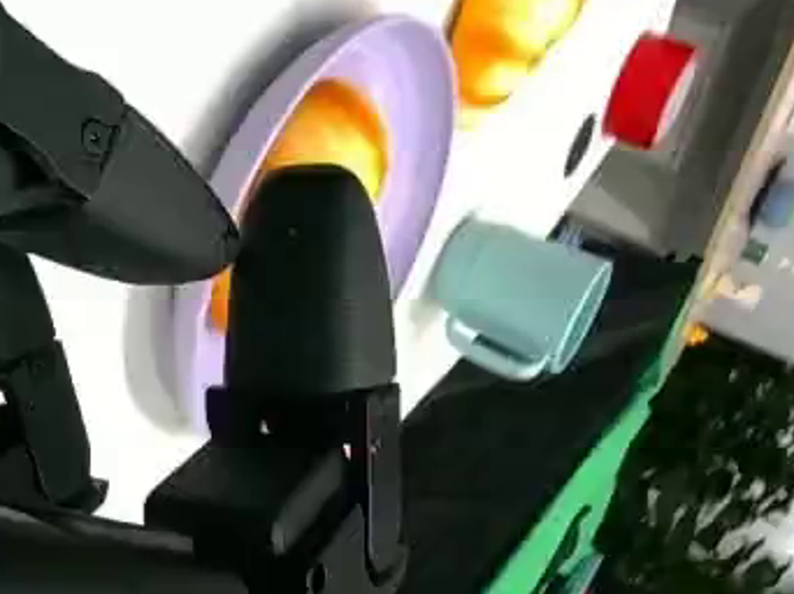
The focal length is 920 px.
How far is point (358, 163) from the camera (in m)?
0.316
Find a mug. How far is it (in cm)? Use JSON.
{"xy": [521, 291], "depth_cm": 56.7}
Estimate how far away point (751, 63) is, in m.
2.037
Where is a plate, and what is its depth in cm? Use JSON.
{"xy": [419, 75], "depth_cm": 39.7}
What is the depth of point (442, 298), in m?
0.594
